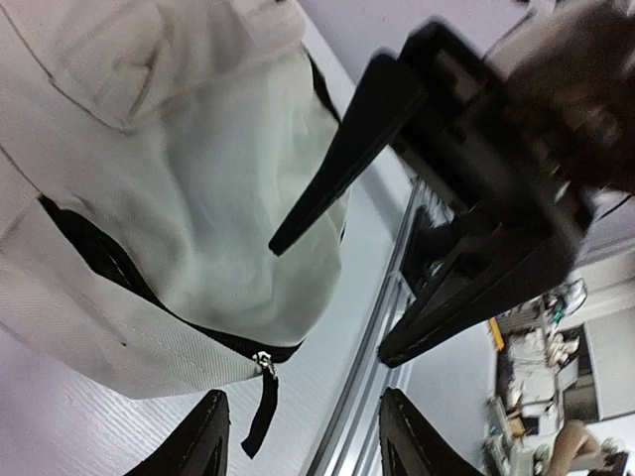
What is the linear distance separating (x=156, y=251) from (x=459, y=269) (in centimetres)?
13.3

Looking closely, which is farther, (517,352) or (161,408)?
(517,352)

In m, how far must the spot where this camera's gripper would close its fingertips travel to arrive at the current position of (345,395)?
0.24

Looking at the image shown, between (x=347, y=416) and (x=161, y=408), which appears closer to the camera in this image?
(x=161, y=408)

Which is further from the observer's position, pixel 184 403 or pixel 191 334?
pixel 184 403

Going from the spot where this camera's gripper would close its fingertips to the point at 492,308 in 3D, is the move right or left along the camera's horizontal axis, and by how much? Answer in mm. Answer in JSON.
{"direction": "right", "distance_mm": 64}

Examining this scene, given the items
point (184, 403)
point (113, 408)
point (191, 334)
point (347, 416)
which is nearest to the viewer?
point (191, 334)

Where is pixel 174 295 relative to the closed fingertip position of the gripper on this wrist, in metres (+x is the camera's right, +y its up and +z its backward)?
(-0.059, 0.024, -0.045)

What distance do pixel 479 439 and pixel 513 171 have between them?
71.9 cm

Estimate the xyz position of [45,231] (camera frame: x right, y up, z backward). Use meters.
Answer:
(-0.099, 0.000, -0.100)

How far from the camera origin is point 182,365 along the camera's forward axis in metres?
0.13

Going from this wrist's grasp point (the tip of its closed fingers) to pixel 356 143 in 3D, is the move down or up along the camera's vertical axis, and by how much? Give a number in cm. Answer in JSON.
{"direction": "up", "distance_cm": 8.0}

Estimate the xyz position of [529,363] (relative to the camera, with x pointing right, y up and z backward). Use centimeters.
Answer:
(189.8, -113.6, -233.6)

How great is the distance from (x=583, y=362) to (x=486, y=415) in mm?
2563

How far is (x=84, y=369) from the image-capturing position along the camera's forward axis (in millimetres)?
114

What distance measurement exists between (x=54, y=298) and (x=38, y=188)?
4.3 cm

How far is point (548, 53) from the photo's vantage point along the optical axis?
0.174 feet

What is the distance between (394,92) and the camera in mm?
99

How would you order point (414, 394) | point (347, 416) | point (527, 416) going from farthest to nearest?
point (527, 416), point (414, 394), point (347, 416)

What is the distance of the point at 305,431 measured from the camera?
0.25 m

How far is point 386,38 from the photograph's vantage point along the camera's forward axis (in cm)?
52.5

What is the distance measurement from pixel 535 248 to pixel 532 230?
0.01 m

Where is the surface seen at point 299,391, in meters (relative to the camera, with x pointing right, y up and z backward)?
(-0.008, -0.135, -0.264)

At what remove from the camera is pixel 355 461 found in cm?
26.7

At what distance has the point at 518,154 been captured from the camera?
9.6 cm

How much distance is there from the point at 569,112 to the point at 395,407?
0.288ft

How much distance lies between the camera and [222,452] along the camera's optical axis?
0.08m
